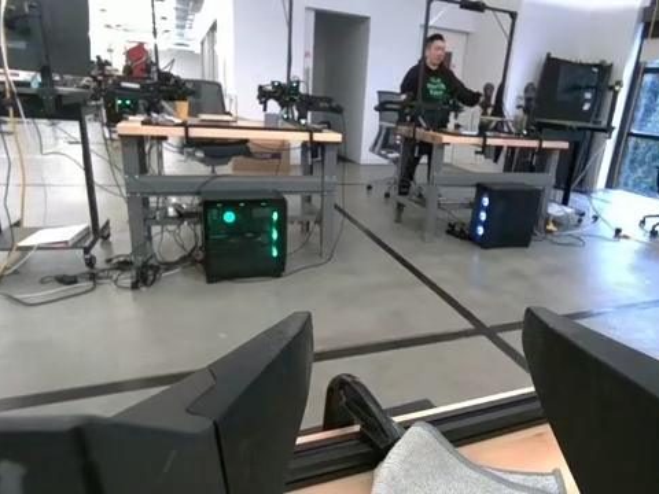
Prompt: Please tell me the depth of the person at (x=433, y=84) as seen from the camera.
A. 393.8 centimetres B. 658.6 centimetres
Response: A

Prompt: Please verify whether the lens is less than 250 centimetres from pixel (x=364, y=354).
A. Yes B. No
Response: A

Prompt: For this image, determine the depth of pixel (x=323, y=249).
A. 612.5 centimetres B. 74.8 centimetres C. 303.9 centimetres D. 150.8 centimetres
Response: C

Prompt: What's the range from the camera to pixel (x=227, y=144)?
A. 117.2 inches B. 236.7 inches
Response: A

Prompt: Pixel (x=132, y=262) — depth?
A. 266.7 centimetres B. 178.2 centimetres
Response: A

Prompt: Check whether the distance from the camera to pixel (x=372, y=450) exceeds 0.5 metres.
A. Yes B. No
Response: B

